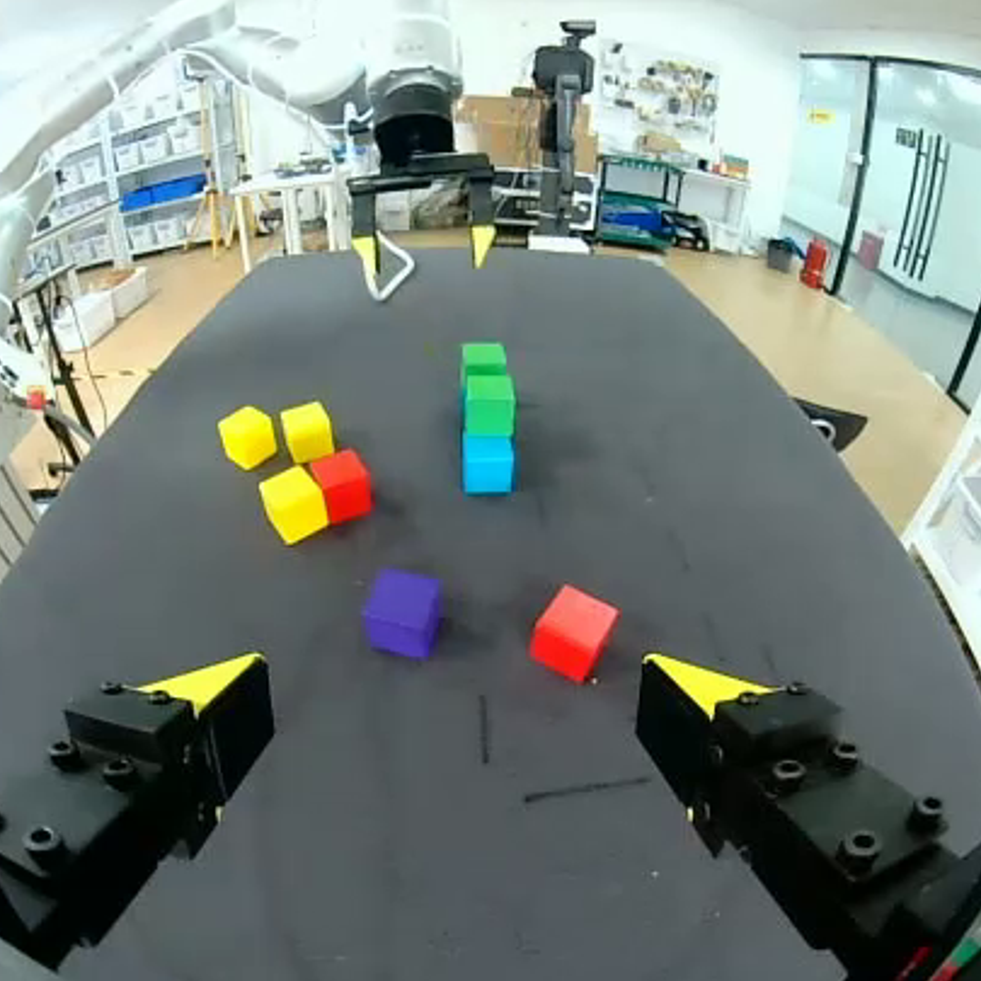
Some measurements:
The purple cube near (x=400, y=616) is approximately 3 cm in width.
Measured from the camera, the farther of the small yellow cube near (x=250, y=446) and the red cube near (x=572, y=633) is the small yellow cube.
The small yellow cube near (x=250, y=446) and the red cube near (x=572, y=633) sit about 26 cm from each other.
